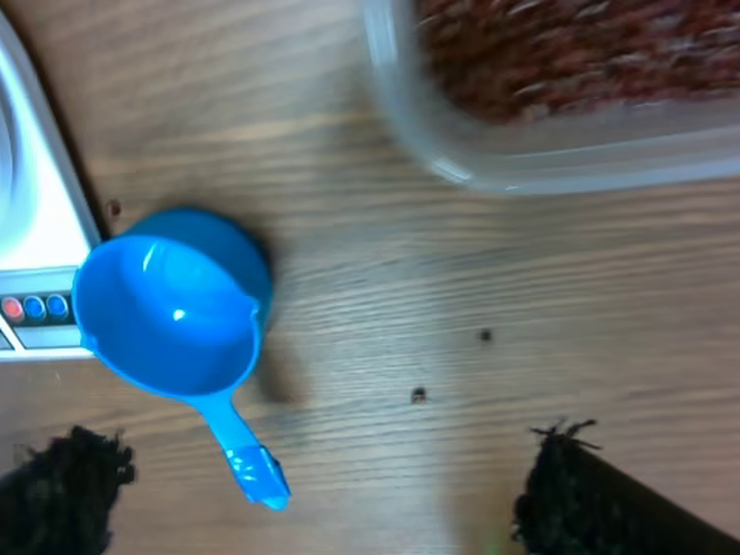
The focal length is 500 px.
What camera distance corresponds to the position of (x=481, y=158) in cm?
14.9

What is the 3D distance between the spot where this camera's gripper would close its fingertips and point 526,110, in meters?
0.136

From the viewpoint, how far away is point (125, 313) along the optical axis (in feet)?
0.802

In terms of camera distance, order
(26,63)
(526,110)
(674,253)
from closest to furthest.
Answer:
(526,110)
(26,63)
(674,253)

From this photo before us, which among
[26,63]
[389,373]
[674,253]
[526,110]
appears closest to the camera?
[526,110]

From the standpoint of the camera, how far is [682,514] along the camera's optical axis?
0.221 ft

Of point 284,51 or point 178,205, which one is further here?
point 178,205

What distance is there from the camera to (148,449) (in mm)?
329

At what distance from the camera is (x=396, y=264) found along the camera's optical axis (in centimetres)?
24.7

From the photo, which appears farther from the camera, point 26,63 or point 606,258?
point 606,258

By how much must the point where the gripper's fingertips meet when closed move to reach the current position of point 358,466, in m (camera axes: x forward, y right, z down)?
(0.225, 0.000, 0.086)

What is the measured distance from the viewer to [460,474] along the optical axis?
12.36 inches

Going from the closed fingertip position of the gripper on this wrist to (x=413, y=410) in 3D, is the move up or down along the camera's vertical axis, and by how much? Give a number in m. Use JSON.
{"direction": "down", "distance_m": 0.043}

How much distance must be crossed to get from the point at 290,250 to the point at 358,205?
0.042 m

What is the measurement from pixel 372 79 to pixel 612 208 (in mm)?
118

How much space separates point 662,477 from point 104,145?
352mm

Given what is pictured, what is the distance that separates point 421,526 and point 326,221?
22.8cm

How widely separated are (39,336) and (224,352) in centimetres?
11.2

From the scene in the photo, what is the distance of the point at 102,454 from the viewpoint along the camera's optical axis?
88mm

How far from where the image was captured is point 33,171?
0.692ft

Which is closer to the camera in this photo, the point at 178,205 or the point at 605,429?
the point at 178,205

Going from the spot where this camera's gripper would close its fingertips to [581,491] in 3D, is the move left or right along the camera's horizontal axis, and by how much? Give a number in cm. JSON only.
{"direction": "right", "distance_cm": 4.2}

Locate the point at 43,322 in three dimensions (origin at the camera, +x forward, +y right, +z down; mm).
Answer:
(261, -180, 25)

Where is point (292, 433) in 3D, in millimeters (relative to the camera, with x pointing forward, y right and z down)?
(310, -49, 98)

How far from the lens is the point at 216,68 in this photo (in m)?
0.208

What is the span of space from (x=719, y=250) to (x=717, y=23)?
10.9 cm

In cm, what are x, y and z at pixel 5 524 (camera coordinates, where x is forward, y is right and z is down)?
(6.1, -4.8, 3.2)
